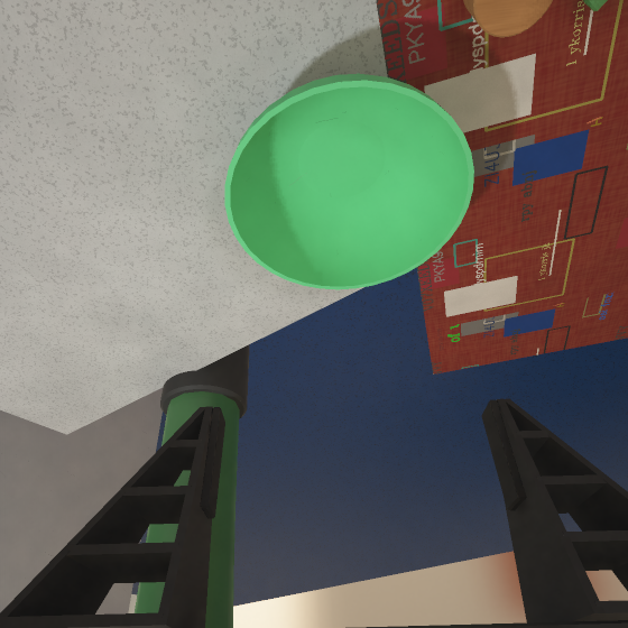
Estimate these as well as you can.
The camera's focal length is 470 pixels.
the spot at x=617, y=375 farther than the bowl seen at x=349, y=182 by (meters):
1.55
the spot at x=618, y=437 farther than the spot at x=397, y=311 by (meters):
0.84
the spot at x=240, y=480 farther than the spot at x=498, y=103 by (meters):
2.21
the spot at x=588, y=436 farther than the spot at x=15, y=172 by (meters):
2.00
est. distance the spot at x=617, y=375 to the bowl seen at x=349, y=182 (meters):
1.97
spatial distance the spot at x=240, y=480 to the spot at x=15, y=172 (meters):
2.41
